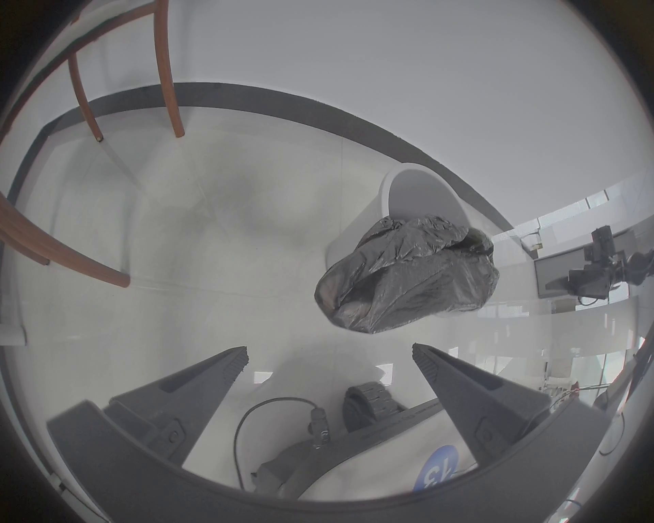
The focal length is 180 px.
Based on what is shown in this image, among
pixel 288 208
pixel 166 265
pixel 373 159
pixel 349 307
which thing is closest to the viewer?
pixel 349 307

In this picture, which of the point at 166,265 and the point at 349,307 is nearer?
the point at 349,307

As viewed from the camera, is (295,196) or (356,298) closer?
(356,298)

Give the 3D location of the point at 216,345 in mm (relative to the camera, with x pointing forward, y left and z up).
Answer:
(284, 211, -157)

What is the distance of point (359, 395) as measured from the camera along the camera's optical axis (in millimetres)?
304

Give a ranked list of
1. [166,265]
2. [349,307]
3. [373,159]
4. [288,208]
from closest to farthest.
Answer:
[349,307] → [166,265] → [288,208] → [373,159]

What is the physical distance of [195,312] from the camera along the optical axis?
28.2cm

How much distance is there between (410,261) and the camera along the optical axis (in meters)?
0.161

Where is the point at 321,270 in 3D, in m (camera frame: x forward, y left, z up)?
(0.397, 0.015, -0.016)

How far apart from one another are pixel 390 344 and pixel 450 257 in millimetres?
320

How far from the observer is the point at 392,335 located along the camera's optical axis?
43.1cm

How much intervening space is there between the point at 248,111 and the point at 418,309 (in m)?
0.671

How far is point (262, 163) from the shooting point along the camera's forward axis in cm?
39.9

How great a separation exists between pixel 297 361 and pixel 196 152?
558 mm

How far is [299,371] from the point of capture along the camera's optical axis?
330 mm

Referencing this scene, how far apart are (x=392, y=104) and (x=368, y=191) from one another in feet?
0.924

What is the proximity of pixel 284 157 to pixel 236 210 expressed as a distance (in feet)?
0.669

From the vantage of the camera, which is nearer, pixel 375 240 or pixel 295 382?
pixel 375 240

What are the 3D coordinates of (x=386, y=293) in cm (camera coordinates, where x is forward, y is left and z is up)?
(14.5, -5.0, -2.6)

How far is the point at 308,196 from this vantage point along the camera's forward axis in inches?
16.79

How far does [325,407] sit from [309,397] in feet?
0.167

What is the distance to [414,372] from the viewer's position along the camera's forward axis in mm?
432

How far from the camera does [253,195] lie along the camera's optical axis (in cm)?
37.4
